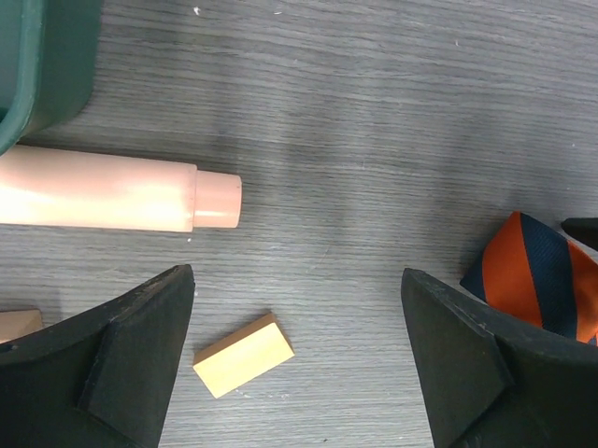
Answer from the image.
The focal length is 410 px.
Edge to edge, the wooden block at x=243, y=355 spans 3 centimeters.
At full length, the wooden block at x=243, y=355 measures close to 5 centimeters.
The z-distance from the camera to the wooden block at x=243, y=355 is 22 centimeters.
